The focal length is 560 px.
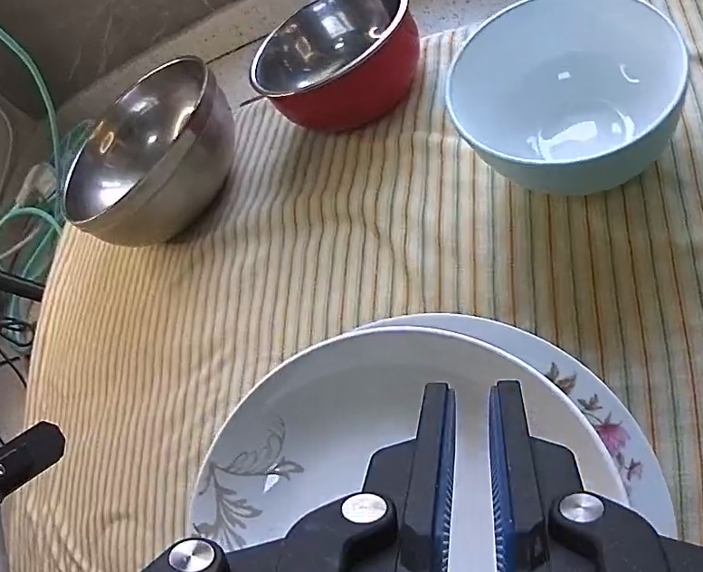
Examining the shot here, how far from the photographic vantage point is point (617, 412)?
18.1 cm

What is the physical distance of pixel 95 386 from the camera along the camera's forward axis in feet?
1.254

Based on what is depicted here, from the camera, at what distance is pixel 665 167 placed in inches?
9.12

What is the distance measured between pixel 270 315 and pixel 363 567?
24.8 cm

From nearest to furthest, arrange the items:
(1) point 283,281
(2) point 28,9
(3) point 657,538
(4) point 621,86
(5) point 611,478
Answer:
1. (3) point 657,538
2. (5) point 611,478
3. (4) point 621,86
4. (1) point 283,281
5. (2) point 28,9

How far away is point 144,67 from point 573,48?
0.500m

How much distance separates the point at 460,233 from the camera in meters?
0.270

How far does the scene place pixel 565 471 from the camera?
0.290 ft

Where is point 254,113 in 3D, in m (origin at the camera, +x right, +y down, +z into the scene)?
(-0.078, -0.131, 0.416)

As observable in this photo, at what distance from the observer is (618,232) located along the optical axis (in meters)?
0.231

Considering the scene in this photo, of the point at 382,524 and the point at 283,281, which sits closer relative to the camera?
the point at 382,524

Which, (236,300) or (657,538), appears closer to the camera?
(657,538)

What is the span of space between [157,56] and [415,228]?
1.421ft

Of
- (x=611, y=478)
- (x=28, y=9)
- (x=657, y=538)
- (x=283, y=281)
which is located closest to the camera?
(x=657, y=538)

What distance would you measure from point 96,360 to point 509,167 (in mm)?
330

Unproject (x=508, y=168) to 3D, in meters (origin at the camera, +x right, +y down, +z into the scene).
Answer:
(0.062, -0.047, 0.214)

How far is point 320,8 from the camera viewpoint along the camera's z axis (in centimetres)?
35.3

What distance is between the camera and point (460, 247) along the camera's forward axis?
0.877 feet

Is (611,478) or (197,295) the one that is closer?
(611,478)

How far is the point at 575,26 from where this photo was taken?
0.234 metres

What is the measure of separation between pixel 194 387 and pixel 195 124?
157mm

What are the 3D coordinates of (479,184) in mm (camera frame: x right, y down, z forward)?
(64, -52, 277)

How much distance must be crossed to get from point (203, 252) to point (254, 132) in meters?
0.102
